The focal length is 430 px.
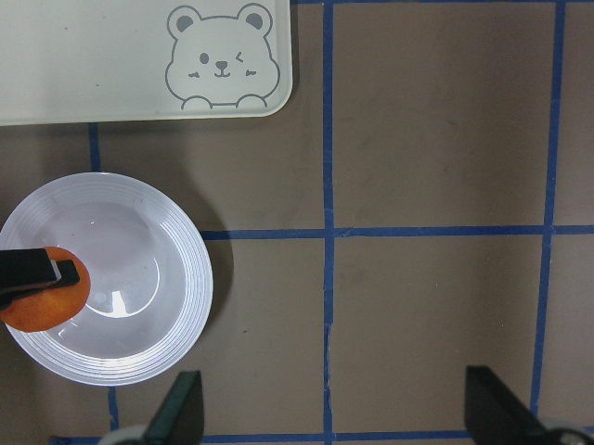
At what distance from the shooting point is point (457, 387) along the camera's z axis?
493mm

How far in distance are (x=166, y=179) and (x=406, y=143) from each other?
0.836 ft

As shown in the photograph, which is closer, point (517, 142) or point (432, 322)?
point (517, 142)

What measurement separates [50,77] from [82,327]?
0.262 m

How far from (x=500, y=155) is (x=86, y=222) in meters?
0.437

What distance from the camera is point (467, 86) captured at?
1.452ft

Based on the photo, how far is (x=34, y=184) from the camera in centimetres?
45.4

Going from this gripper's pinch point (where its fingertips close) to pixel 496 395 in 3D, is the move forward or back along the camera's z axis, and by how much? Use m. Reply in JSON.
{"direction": "back", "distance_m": 0.036}

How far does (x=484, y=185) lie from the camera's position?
1.504 feet

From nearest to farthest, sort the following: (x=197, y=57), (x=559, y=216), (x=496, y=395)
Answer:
(x=496, y=395) < (x=197, y=57) < (x=559, y=216)

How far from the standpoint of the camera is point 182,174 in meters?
0.454

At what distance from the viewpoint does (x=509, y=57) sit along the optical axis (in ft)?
1.439

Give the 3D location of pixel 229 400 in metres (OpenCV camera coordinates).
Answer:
(-0.079, 0.203, 0.493)

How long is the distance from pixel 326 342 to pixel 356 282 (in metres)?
0.077

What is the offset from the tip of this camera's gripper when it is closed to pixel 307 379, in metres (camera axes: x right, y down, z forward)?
(-0.002, 0.121, 0.330)

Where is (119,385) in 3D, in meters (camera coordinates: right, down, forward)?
(-0.191, 0.173, 0.458)

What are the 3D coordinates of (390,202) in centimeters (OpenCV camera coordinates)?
(9.7, -2.1, 46.0)

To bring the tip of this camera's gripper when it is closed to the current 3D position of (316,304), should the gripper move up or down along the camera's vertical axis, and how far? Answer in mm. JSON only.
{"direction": "down", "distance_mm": 33}

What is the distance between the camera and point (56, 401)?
492mm

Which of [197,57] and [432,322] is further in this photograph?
[432,322]

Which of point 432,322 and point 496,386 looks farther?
point 432,322

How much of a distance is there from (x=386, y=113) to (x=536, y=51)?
164 millimetres

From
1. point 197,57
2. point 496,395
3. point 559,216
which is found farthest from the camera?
point 559,216

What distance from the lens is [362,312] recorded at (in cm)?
47.9

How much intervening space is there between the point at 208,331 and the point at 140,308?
0.254 ft

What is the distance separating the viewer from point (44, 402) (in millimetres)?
492

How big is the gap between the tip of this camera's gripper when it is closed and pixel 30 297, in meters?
0.280
